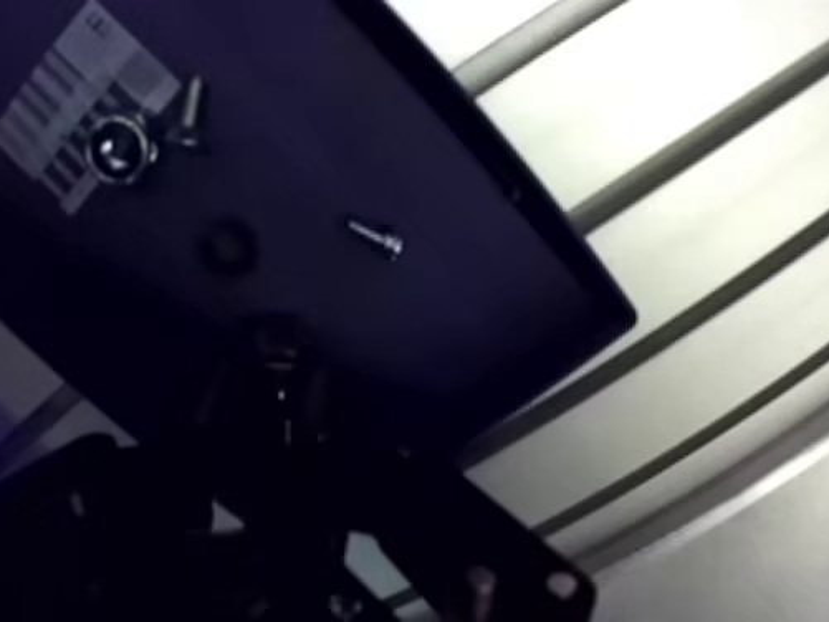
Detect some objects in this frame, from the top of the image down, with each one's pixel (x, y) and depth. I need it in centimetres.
- silver metal screw: [184, 134], 14.4 cm
- shiny metal nut: [119, 149], 14.6 cm
- silver metal screw: [391, 245], 16.0 cm

